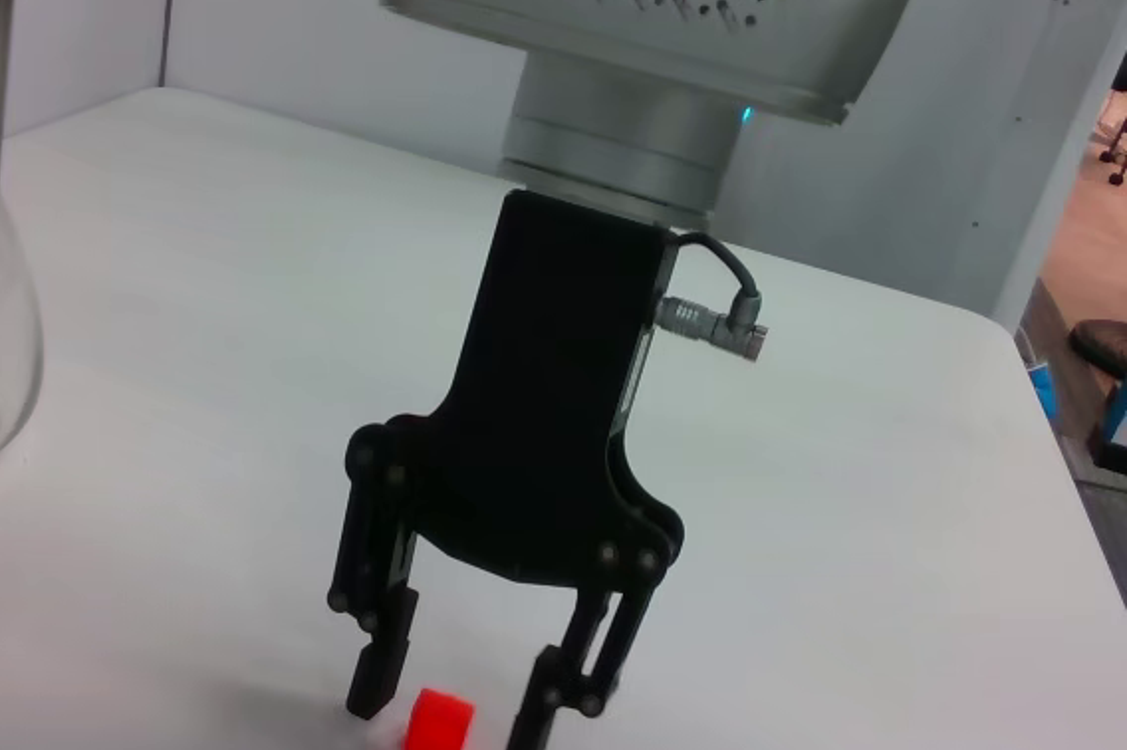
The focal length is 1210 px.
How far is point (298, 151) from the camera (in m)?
0.756
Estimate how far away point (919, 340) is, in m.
0.677
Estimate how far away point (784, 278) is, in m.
0.726
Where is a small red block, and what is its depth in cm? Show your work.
Position in the image: (437, 731)
Endpoints: (410, 720), (467, 737)
Apparent span = √((467 - 410)² + (737 - 720)²) = 59 px
Physical span ≈ 1.6 cm
Depth = focal length × physical span / apparent span = 1210 × 1.6 / 59 = 32.8 cm
